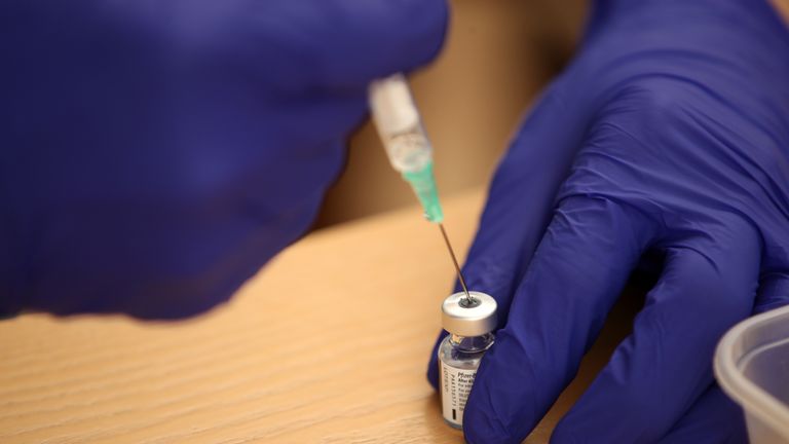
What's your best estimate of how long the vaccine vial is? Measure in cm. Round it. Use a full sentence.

In real life, the vaccine vial is about 3 cm long.

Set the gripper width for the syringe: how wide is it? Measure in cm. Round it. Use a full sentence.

The physical width of the syringe comes out to 1 cm.

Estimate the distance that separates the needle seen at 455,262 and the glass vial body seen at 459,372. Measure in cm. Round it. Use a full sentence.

The real-world distance between the needle seen at 455,262 and the glass vial body seen at 459,372 is approximately 3 cm.

